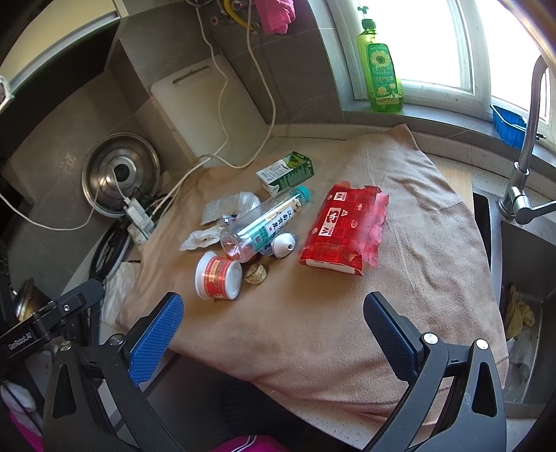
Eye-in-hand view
depth to the nutshell @ [255, 273] - 12 inches.
3D dist the nutshell @ [255, 273] to the point at [300, 293] - 3 inches.
Euclidean distance the point at [436, 139] to the point at [365, 107] - 8 inches.
line length the point at [154, 218] to the point at [332, 303] - 22 inches.
range to the point at [436, 139] - 14 inches.
camera range to the point at [178, 204] - 22 inches.
lens-to-point at [154, 218] distance - 22 inches.
